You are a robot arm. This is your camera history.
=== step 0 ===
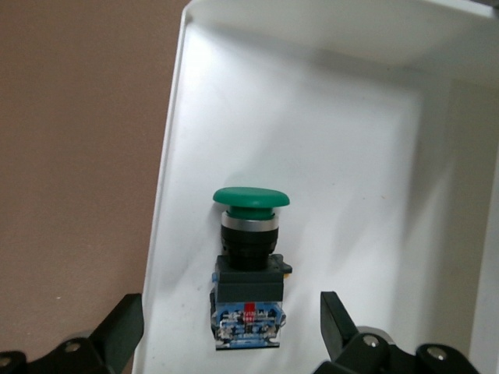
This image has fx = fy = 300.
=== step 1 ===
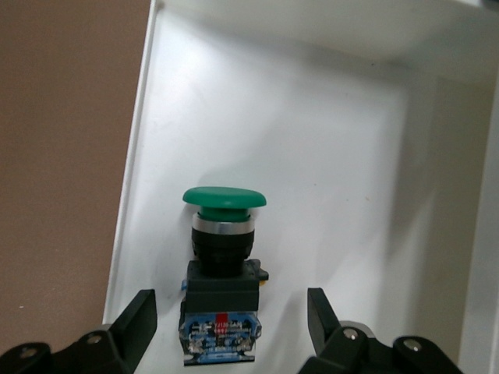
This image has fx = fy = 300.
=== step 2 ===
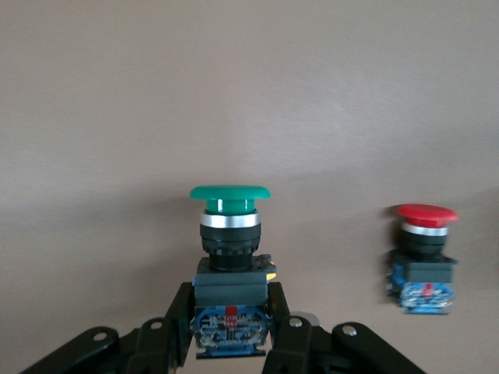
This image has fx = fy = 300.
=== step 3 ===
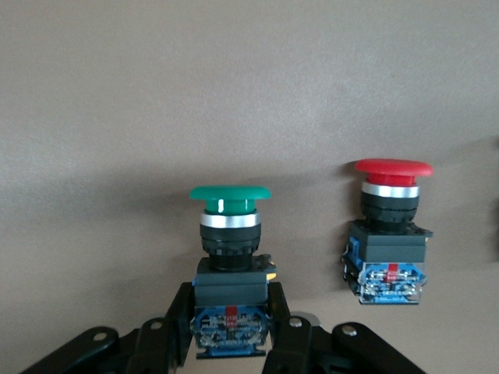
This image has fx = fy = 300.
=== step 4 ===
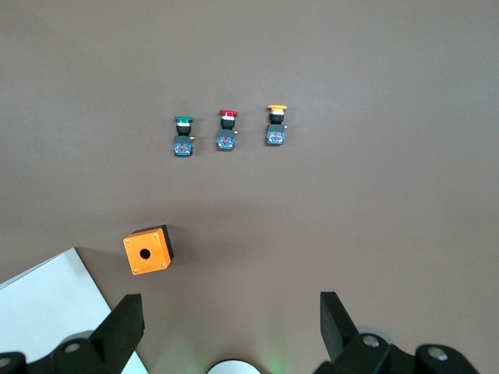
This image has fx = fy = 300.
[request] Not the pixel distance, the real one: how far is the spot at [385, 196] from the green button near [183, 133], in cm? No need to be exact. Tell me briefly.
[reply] Estimated: 45 centimeters.
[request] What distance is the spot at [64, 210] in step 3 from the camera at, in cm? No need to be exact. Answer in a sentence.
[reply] Its depth is about 18 centimeters.
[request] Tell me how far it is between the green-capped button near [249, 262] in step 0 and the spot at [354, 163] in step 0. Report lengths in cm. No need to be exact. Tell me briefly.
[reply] Around 9 centimeters.
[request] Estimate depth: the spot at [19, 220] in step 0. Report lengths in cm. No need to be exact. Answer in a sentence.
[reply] It's 23 centimeters away.
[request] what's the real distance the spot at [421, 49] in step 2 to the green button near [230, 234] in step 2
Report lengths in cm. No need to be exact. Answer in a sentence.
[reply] My estimate is 21 centimeters.
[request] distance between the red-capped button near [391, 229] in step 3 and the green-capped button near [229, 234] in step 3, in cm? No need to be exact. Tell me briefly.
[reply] Somewhere around 9 centimeters.
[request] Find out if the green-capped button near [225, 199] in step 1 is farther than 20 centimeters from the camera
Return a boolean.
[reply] false
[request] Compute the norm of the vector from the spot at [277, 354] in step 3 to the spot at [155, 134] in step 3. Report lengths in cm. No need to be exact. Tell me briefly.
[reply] Looks like 13 centimeters.
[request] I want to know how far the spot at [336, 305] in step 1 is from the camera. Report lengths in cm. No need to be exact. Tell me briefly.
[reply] Close to 18 centimeters.
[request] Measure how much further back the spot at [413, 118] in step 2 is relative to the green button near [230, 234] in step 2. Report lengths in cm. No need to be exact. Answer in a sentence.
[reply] The spot at [413, 118] in step 2 is 10 centimeters farther back.
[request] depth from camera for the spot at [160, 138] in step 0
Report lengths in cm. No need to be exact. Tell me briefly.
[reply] Roughly 24 centimeters from the viewpoint.
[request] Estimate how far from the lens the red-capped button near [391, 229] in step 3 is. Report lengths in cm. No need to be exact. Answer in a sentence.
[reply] The camera is 16 centimeters from the red-capped button near [391, 229] in step 3.
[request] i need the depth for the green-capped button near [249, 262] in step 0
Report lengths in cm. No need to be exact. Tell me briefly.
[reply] 15 centimeters, roughly.
